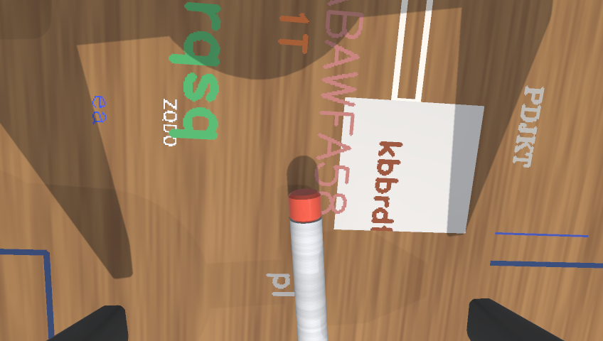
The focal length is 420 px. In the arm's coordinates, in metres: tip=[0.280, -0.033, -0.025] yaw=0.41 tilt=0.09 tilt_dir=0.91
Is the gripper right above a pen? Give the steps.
Pen: at (308, 264)
Spot straight below the gripper: (295, 299)
Offset right in the picture ≈ 0.003 m
Offset up in the picture ≈ 0.015 m
Picture right, in the arm's axes = (cos(yaw), sin(yaw)) = (cos(0.41), sin(0.41)) = (0.917, 0.399)
Picture up, in the arm's axes = (-sin(yaw), cos(yaw)) = (-0.399, 0.917)
Move = offset right × picture right + offset up × picture up = 0.003 × (0.917, 0.399) + 0.015 × (-0.399, 0.917) = (-0.003, 0.015) m
Target = tip + move = (0.280, -0.033) + (-0.003, 0.015) = (0.277, -0.018) m
Length of the move = √((-0.003)² + 0.015²) = 0.015 m
Lined up (within 0.02 m)? 0.015 < 0.02, so yes
